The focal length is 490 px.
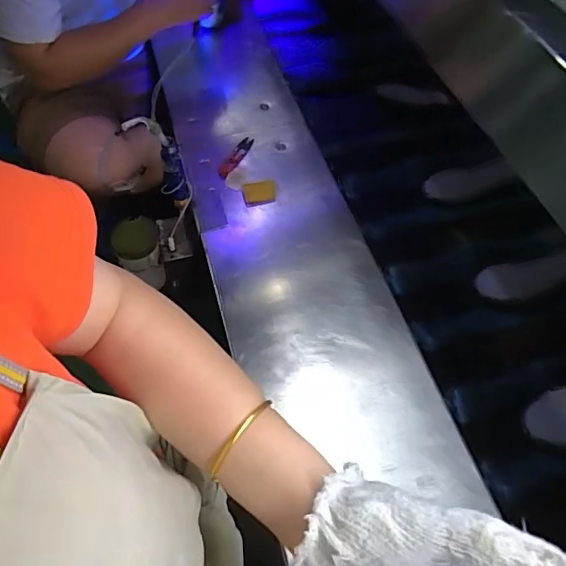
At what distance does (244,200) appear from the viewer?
2.565ft

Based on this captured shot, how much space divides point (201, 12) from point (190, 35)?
5.8cm

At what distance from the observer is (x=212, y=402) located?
32.5 cm

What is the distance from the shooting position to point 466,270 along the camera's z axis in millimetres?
794

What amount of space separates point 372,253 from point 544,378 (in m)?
0.27

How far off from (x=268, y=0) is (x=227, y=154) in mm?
533

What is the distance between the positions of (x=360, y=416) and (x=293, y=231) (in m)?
0.29

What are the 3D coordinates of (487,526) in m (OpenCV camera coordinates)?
(0.093, 0.109, 0.262)

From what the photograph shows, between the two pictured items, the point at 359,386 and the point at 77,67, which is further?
the point at 77,67

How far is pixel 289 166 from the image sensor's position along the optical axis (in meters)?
0.83

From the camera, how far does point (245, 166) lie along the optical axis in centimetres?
83.0

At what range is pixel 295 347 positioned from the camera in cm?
68.7

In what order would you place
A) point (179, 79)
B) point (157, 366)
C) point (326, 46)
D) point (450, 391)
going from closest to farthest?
1. point (157, 366)
2. point (450, 391)
3. point (179, 79)
4. point (326, 46)

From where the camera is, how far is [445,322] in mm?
776

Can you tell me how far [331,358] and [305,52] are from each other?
0.74 meters

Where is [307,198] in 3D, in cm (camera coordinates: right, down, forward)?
(3.7, -14.6, 81.1)

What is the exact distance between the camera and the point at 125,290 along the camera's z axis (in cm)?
34.7

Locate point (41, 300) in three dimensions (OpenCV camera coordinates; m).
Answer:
(-0.126, 0.008, 0.247)

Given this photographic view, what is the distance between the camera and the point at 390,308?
719mm

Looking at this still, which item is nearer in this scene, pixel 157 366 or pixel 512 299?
pixel 157 366

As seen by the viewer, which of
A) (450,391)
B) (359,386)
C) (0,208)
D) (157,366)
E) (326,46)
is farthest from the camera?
(326,46)

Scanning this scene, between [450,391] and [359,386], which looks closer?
[359,386]

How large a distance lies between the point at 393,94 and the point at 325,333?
1.691 feet
